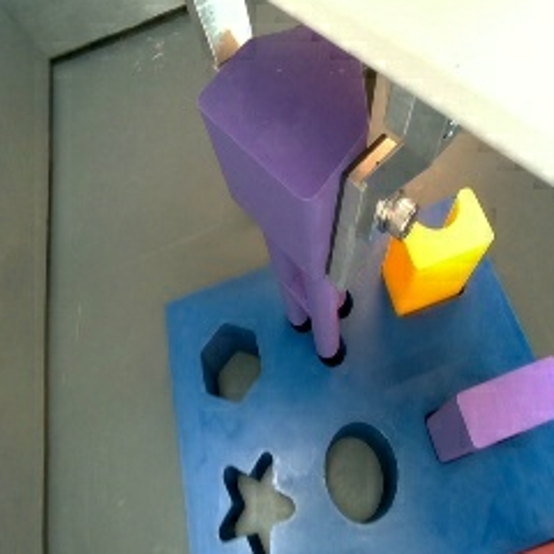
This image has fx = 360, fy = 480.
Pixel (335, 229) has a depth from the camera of 5.3 in.
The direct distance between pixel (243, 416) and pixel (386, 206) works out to 6.1 in.
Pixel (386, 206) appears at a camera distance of 4.6 in.
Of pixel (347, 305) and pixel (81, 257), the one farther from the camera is pixel (81, 257).
